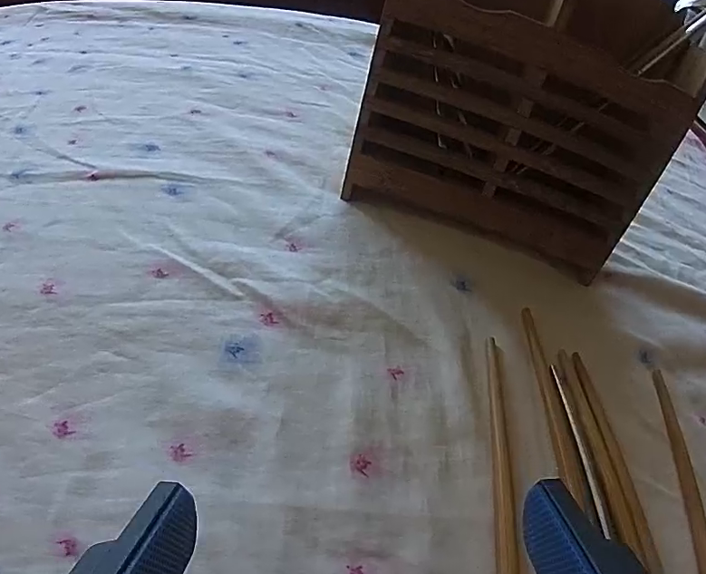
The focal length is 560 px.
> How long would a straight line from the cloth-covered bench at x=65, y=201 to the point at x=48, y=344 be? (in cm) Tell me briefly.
Best guess: 8.5 cm.
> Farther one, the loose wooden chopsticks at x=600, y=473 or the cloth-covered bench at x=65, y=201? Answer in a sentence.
It's the cloth-covered bench.
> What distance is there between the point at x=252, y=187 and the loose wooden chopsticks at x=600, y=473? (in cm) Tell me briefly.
About 20.2 cm, straight-line.
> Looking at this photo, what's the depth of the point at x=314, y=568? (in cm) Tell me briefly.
Depth: 14.4 cm.
